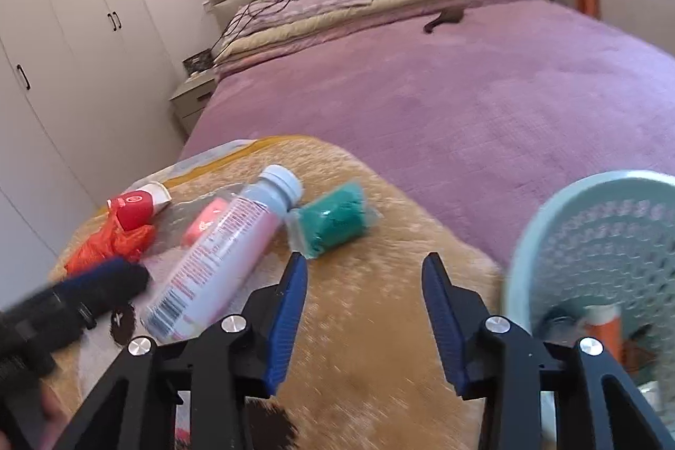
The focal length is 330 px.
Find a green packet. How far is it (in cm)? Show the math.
Pixel: (331, 222)
Opposite edges: (316, 199), (340, 245)
Apparent size = sqrt((340 - 316)**2 + (245 - 199)**2) = 52 px
True size ~ 3.8 cm
Depth = focal length * true size / apparent size = 330 * 3.8 / 52 = 24.1 cm
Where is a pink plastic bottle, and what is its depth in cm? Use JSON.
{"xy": [221, 254], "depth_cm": 21.0}
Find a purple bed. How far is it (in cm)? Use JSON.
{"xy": [500, 95], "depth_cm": 71.1}
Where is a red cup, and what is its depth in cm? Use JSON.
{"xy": [133, 209], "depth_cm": 29.2}
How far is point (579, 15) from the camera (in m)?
1.086
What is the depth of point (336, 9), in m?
1.362
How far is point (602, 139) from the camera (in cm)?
52.3
